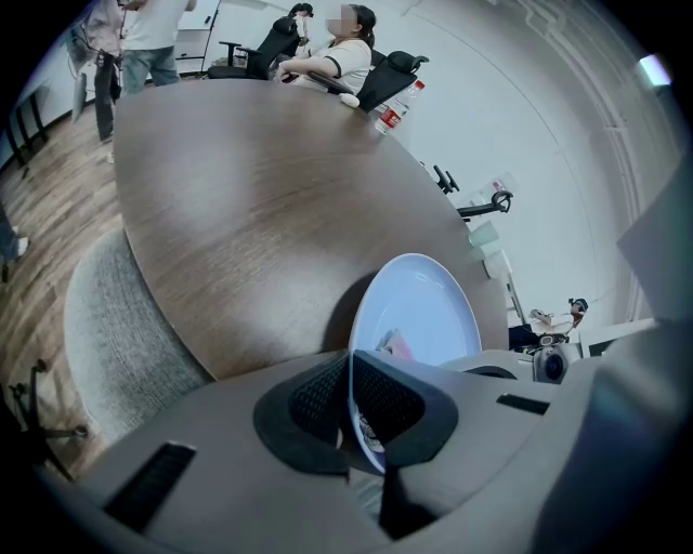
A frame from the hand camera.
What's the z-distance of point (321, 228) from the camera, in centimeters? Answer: approx. 16.6 cm
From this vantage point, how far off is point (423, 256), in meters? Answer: approx. 0.185 m
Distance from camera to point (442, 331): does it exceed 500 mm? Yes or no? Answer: no
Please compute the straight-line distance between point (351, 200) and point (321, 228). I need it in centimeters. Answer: approx. 7.7 cm
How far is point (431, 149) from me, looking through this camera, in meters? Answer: approx. 1.920 m
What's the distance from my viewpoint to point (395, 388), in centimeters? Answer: approx. 6.9 cm
